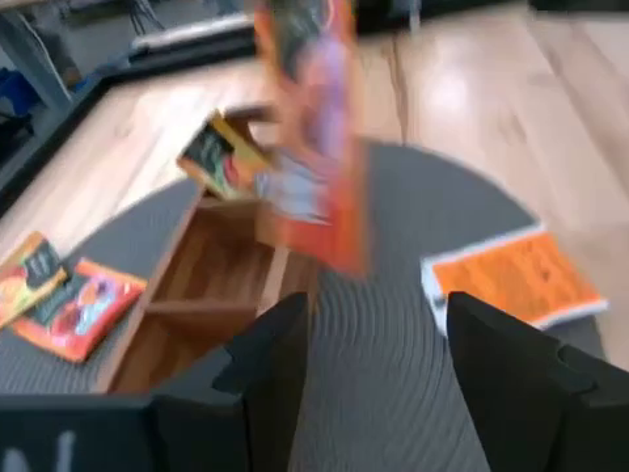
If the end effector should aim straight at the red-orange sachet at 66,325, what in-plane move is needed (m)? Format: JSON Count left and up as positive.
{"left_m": 0.192, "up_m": -0.093}
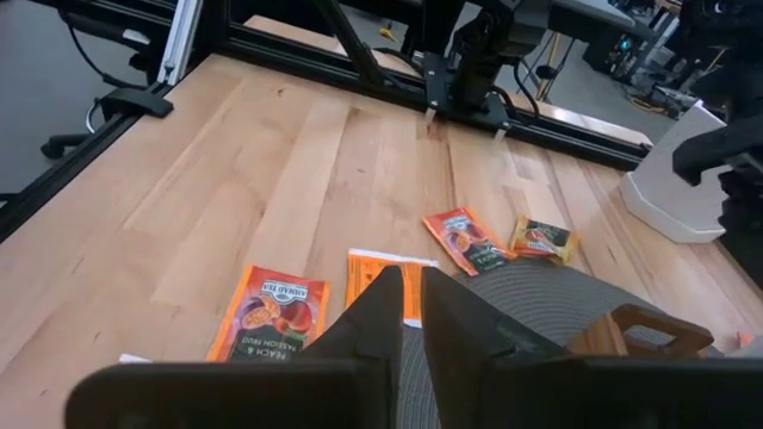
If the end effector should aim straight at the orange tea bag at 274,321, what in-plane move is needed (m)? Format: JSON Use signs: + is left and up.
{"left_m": 0.080, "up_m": -0.100}
